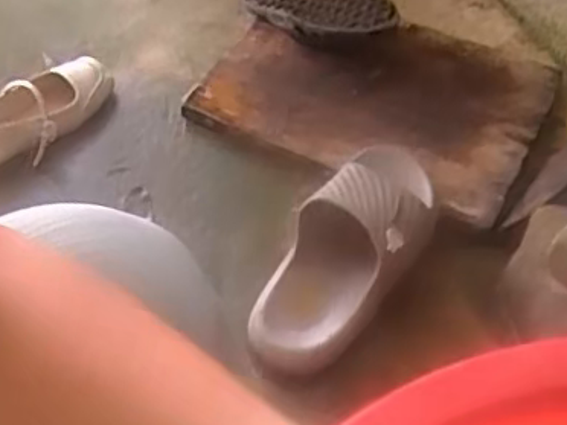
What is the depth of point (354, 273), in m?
0.79
